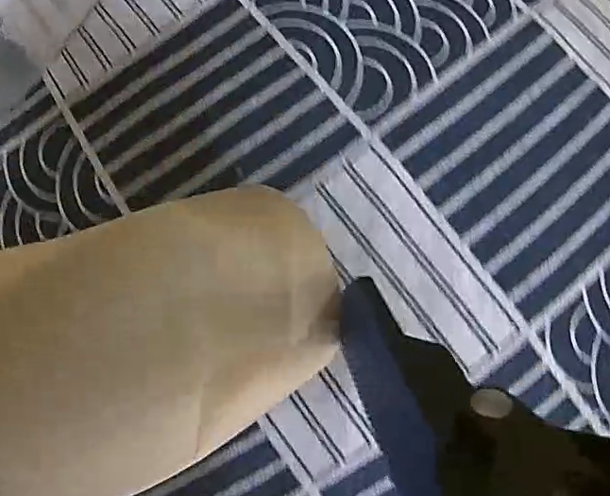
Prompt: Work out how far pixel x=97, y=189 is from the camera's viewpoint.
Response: approximately 7.0 in

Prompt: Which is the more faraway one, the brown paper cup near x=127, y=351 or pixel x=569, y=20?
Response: pixel x=569, y=20

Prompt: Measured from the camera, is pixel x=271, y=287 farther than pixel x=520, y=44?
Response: no

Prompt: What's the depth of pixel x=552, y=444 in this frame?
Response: approximately 3.2 in

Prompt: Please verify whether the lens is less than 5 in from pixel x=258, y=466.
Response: no

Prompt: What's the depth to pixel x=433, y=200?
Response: approximately 6.6 in

